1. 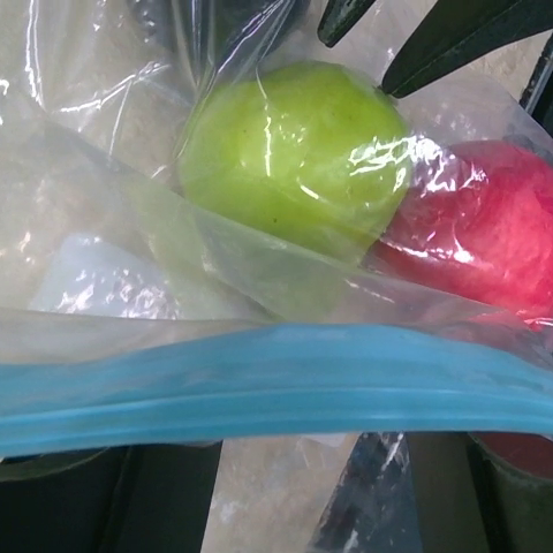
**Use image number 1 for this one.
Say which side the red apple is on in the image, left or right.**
right

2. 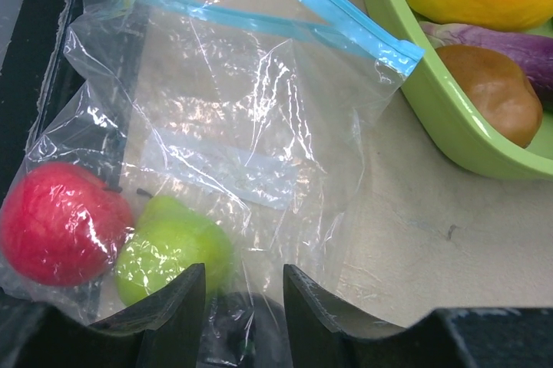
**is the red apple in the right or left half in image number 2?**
left

